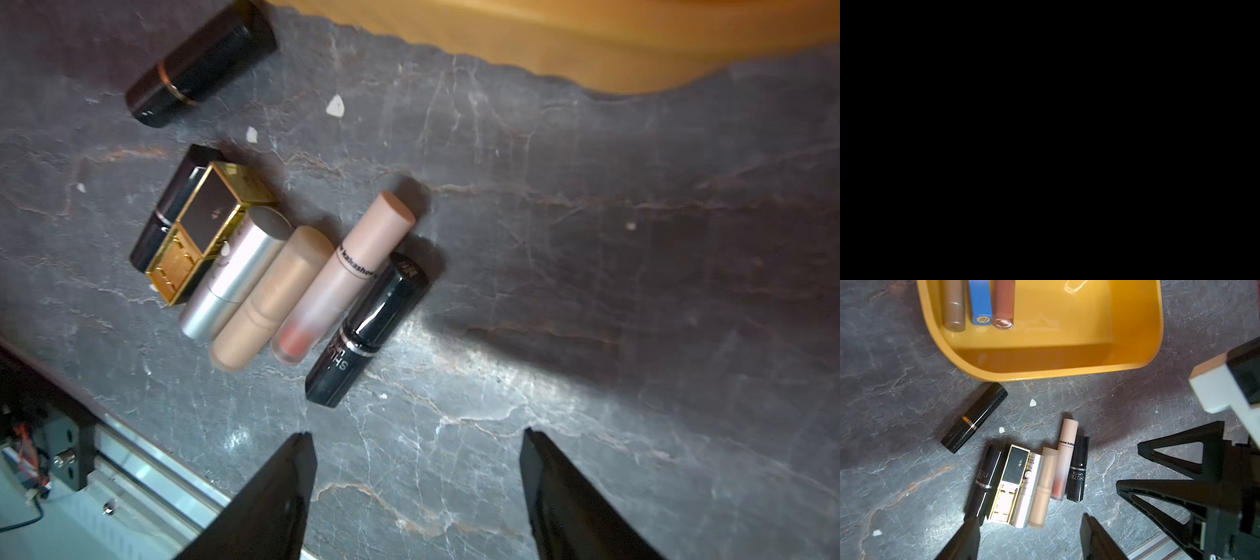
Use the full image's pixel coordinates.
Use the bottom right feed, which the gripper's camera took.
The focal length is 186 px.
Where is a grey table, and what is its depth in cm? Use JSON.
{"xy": [853, 372], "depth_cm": 16.4}
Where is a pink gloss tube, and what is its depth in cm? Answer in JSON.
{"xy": [1066, 455], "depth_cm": 22.4}
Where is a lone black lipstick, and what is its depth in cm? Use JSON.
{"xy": [975, 416], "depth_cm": 18.4}
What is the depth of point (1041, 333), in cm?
22.6
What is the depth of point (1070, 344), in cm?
24.1
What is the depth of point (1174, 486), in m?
0.147
